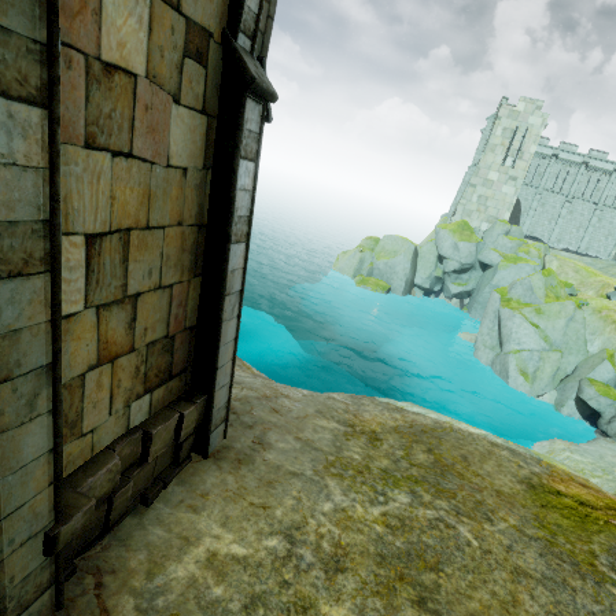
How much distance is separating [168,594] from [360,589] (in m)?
2.50

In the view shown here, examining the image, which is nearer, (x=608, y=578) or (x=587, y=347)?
(x=608, y=578)

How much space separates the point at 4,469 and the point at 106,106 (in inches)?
129

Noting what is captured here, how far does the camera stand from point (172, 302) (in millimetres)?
6047

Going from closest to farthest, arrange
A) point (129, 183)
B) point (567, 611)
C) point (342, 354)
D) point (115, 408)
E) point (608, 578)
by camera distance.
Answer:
point (129, 183) → point (115, 408) → point (567, 611) → point (608, 578) → point (342, 354)

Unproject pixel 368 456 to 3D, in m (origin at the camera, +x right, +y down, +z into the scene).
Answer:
(1.27, 3.13, 9.04)

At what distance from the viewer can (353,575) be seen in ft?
19.4

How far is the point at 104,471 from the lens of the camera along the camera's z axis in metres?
5.02

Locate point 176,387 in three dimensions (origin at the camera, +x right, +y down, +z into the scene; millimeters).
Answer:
(-2000, 1233, 6693)

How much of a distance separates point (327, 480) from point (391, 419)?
3.74 metres

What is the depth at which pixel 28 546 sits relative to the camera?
393 centimetres

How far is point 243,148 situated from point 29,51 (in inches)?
133

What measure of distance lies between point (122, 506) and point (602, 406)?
2551 centimetres

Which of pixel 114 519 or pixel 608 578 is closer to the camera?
pixel 114 519

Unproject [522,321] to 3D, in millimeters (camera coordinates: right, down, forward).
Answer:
(13976, 975, 28238)

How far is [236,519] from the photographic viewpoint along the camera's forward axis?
248 inches

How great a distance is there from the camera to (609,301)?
102 feet

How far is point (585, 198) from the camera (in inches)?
2189

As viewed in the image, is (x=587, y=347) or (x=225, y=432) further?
(x=587, y=347)

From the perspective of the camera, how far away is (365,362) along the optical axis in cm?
3332

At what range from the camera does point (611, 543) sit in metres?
7.71

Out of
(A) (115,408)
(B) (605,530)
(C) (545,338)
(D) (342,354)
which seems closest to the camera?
(A) (115,408)

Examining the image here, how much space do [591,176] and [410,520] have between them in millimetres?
61938
